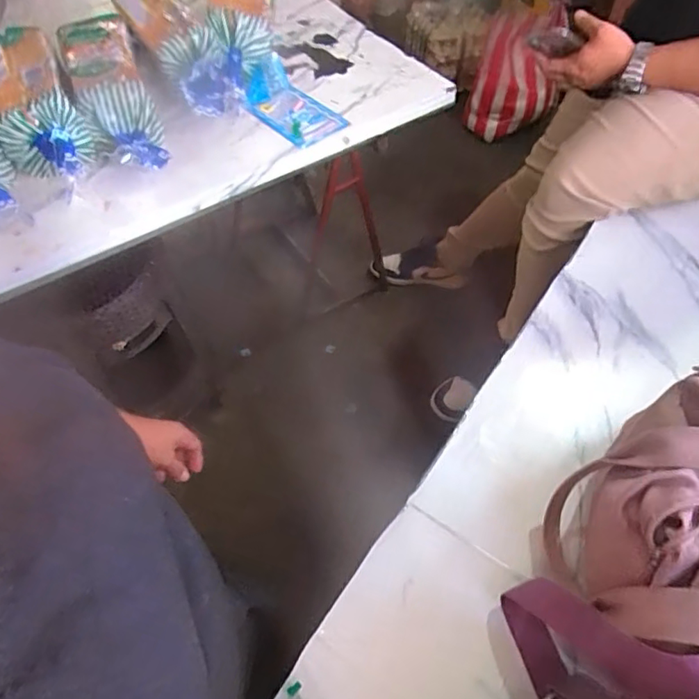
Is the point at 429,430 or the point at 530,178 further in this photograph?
the point at 429,430

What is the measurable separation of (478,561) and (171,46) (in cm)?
96.4

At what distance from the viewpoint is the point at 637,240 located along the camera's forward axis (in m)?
0.858

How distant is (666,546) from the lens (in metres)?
0.438

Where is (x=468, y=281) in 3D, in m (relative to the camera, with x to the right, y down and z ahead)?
(0.343, -0.197, 1.603)

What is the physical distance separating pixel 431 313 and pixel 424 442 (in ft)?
1.236

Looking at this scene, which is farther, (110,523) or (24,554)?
(110,523)

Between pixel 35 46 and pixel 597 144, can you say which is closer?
pixel 597 144

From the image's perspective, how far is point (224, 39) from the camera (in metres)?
1.008

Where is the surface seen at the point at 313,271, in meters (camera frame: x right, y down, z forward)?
(-0.113, -0.246, 1.753)

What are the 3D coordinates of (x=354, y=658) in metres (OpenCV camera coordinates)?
(0.004, 0.301, 0.543)

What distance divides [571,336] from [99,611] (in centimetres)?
69.5

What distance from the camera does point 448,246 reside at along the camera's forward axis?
162.1cm

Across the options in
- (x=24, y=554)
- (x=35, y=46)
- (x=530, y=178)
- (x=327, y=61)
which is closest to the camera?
(x=24, y=554)

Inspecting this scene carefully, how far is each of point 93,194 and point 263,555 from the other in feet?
3.299

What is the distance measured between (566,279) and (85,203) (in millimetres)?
747

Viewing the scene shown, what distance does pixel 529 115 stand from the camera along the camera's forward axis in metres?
2.120

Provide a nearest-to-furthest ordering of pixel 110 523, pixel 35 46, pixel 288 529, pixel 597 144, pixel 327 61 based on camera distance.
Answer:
1. pixel 110 523
2. pixel 597 144
3. pixel 35 46
4. pixel 327 61
5. pixel 288 529

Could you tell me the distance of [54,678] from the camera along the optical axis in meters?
0.200

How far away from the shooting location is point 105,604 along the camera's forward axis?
22.5 centimetres

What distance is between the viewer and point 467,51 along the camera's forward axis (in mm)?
2004

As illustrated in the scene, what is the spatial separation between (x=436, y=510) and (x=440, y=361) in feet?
3.269

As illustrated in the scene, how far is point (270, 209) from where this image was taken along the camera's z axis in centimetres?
184.6
